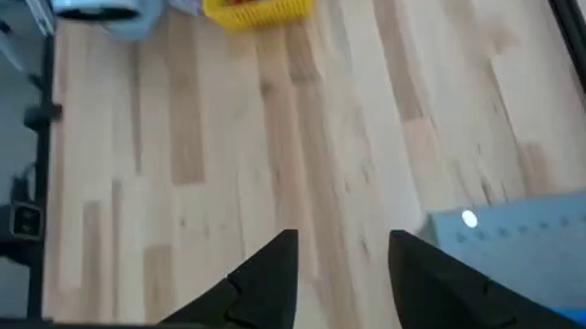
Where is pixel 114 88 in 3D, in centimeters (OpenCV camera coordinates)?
(-26.3, -11.3, 59.6)

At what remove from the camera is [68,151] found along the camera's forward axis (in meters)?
0.58

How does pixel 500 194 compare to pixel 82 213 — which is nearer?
pixel 500 194

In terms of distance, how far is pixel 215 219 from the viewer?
0.51 m

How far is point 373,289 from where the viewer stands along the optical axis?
0.45 metres

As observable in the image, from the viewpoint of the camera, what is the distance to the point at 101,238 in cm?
52.6

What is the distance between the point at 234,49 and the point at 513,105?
385mm

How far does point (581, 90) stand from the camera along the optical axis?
0.48m

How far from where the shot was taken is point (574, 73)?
0.48m

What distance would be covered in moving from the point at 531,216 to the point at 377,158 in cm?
21.6

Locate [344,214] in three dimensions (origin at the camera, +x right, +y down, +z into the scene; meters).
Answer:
(0.063, 0.061, 0.481)

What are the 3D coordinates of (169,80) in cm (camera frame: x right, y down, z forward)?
(-17.9, -12.1, 58.4)

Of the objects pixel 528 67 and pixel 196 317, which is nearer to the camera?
pixel 196 317

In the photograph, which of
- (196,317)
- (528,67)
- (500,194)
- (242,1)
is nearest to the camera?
(196,317)

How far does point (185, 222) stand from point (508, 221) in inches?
14.75

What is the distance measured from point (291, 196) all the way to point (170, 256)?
0.17 m

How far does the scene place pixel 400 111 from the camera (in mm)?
510

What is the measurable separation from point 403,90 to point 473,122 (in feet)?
0.32

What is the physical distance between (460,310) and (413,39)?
530 millimetres

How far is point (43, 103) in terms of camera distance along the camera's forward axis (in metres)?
0.61

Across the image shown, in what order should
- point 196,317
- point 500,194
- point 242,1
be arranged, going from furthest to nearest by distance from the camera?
point 242,1, point 500,194, point 196,317

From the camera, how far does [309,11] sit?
578mm

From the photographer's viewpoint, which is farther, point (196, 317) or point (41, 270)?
point (41, 270)
